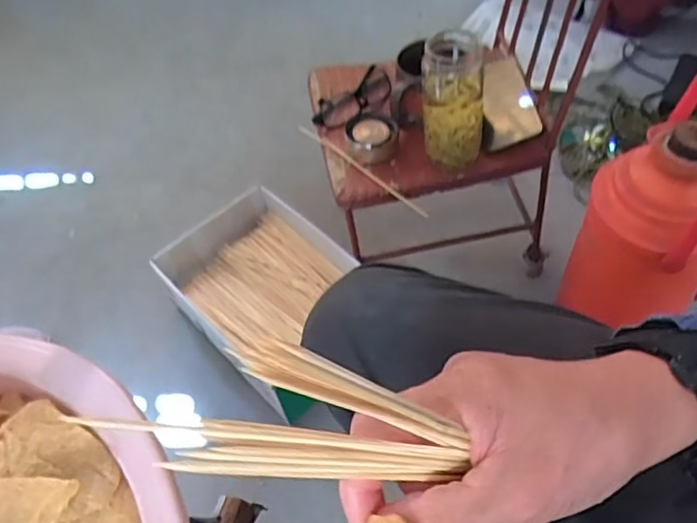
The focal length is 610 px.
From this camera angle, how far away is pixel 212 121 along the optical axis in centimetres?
107.7

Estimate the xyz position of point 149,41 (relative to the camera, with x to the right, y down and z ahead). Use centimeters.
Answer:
(-38.9, -43.3, 123.8)

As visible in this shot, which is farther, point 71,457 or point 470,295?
point 470,295

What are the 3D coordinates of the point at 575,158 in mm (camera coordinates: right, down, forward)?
(410, -185, 1088)

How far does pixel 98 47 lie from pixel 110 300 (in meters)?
0.66

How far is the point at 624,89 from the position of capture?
118.9 cm

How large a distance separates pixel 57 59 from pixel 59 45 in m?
0.04

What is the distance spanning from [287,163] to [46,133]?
1.654 feet

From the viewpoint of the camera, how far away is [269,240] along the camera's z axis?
90.9cm

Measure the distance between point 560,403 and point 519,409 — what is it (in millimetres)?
17

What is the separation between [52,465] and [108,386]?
2.16 inches

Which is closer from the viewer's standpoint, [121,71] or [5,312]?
[5,312]

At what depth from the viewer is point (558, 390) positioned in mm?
234

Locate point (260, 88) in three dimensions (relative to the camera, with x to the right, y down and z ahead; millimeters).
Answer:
(-166, -327, 1178)

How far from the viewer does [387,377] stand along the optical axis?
0.40m

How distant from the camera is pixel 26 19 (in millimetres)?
1381

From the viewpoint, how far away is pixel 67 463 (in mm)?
345

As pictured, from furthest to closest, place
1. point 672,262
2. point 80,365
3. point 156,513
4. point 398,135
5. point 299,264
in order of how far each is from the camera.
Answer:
1. point 299,264
2. point 398,135
3. point 672,262
4. point 80,365
5. point 156,513

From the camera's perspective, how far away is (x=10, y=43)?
1374mm

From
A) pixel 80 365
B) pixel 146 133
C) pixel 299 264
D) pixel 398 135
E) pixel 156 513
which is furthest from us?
pixel 146 133

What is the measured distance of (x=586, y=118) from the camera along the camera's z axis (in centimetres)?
114.0

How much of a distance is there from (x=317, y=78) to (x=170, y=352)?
0.43 m

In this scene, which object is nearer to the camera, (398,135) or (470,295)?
(470,295)
